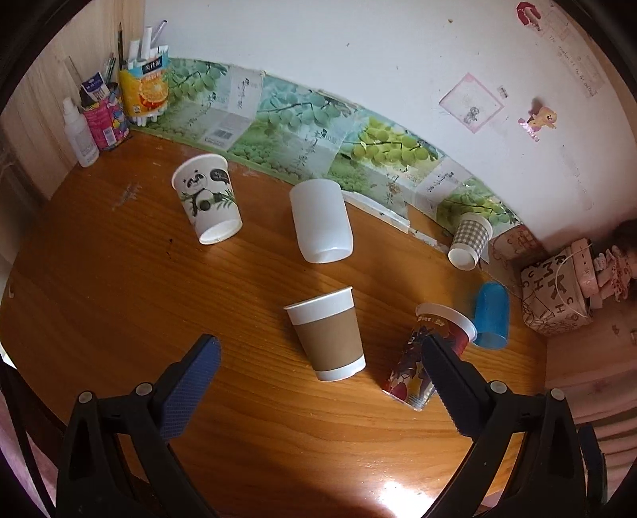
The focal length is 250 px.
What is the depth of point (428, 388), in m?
0.221
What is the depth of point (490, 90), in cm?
19.6
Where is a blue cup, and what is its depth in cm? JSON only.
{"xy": [492, 305], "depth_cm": 31.7}
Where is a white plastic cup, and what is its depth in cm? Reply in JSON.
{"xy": [319, 212], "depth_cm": 26.6}
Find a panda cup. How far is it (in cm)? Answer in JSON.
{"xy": [202, 184], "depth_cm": 22.4}
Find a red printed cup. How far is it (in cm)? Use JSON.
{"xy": [410, 385], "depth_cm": 22.5}
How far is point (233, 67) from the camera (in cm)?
26.8
